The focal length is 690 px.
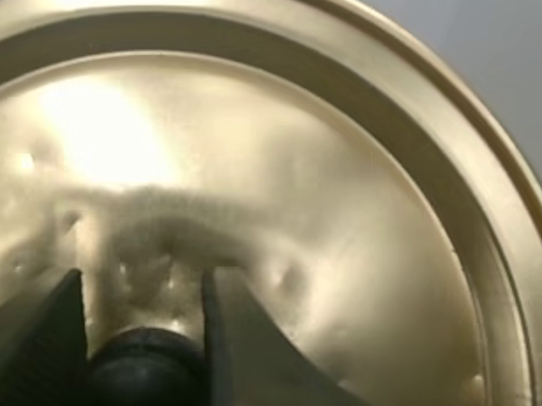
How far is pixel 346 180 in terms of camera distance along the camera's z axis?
0.469 ft

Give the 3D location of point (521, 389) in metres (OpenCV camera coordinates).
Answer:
(0.047, 0.035, 0.139)

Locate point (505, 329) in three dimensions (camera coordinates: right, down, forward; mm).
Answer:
(45, 24, 140)

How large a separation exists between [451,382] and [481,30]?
505 mm

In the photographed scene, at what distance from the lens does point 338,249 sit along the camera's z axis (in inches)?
5.60

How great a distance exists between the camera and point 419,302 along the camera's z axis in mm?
143

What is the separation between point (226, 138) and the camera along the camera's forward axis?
0.465 feet

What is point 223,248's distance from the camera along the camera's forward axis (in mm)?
140

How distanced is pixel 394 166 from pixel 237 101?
3.5cm

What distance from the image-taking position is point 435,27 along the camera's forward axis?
57.1 centimetres

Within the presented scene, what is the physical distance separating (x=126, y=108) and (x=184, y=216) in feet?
0.08

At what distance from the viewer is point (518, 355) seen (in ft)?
0.46

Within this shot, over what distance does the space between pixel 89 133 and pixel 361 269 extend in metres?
0.06

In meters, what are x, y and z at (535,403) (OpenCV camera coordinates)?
(0.049, 0.037, 0.137)

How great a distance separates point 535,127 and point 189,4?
1.883 feet

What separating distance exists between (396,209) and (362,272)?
0.01 meters

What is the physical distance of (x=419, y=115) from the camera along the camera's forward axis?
137 mm

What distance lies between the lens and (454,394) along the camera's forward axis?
0.469 ft
